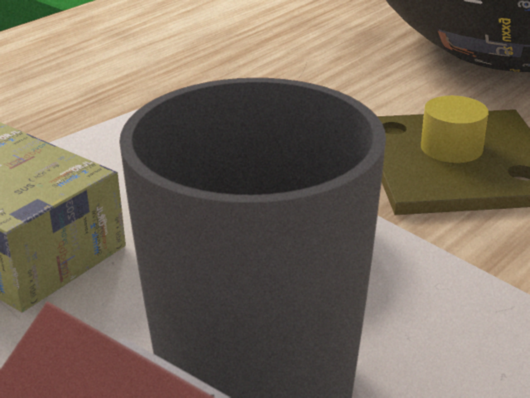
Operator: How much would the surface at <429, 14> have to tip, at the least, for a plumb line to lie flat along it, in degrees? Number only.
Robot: 30
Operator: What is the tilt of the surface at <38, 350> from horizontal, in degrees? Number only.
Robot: 33
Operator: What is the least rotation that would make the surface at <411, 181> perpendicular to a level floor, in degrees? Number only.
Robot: 90
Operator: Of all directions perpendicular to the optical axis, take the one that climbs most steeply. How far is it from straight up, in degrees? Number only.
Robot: 32
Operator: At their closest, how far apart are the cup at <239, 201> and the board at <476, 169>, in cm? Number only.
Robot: 11.2
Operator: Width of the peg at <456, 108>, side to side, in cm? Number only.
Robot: 3.7
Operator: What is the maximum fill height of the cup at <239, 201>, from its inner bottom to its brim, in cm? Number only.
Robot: 11.8
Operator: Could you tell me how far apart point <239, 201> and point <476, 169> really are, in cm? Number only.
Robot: 27.5
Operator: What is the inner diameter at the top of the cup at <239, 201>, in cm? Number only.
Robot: 8.4
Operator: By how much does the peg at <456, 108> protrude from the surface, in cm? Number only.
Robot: 2.6
